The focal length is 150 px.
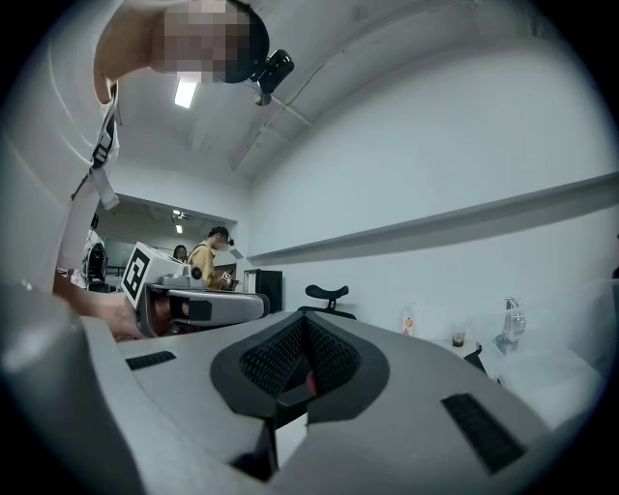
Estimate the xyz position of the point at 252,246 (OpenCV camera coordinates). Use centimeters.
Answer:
(-87.5, 3.9, 225.3)

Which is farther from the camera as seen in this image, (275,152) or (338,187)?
(275,152)

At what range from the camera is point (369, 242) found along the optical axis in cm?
108.3

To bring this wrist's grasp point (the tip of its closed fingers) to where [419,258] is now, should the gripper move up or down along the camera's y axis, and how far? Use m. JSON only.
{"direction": "down", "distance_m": 0.044}

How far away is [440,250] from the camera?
2.358 feet

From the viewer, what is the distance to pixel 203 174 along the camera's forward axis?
208.8cm

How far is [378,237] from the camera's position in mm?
1033

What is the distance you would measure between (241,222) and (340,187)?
6.575 feet

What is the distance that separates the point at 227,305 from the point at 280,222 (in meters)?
1.664

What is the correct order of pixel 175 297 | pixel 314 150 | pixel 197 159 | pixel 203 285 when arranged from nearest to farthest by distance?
pixel 175 297 < pixel 203 285 < pixel 314 150 < pixel 197 159

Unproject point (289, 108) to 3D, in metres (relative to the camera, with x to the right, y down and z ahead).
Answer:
(-0.211, -1.589, 1.352)

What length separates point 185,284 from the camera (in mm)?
148

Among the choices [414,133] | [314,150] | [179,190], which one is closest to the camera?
[414,133]

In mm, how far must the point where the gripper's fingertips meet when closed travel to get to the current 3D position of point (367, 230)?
964

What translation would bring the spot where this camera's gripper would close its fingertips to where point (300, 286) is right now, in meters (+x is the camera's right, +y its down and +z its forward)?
(-0.074, 0.423, 1.467)

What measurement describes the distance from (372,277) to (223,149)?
9.994ft

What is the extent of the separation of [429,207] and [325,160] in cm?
104.6

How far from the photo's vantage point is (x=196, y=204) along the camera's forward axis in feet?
6.540

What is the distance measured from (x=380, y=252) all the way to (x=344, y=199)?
496 mm

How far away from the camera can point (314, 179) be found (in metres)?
1.412

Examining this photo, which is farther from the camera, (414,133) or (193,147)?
(193,147)

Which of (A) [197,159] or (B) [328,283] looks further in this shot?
(A) [197,159]

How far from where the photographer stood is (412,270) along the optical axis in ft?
2.719

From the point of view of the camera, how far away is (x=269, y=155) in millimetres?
2196

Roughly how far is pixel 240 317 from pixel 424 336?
110.4cm

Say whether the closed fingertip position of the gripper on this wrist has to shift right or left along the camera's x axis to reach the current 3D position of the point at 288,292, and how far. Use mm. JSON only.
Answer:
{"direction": "left", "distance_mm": 221}

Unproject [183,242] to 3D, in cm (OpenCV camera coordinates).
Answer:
(-514.9, -5.8, 498.7)
